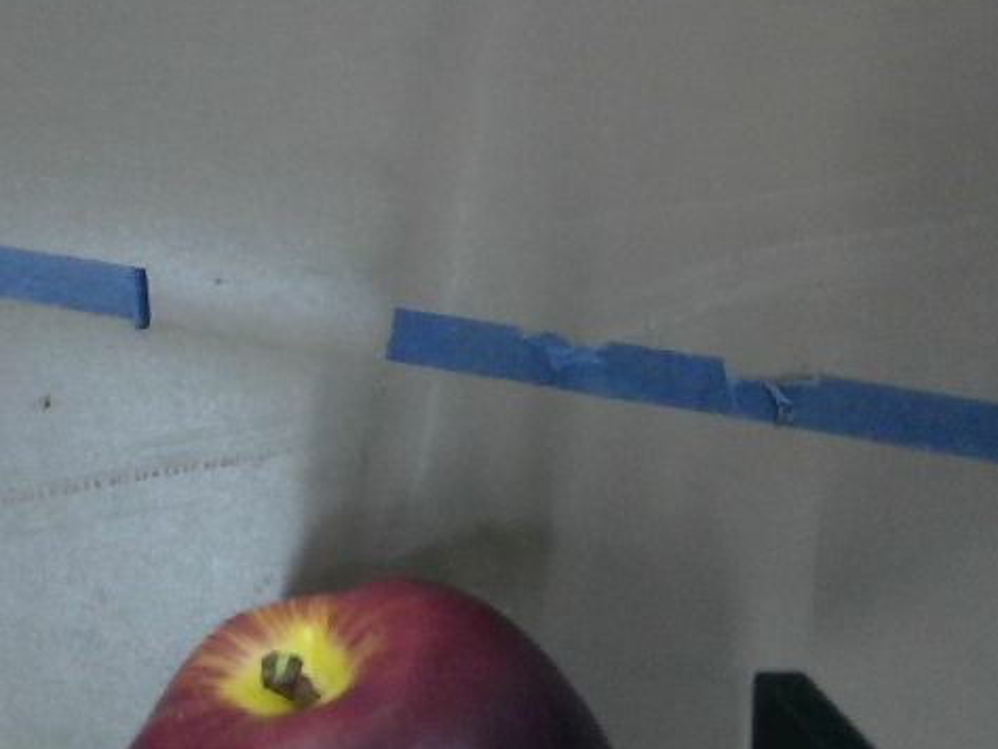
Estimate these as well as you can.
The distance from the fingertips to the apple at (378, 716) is 34 mm.
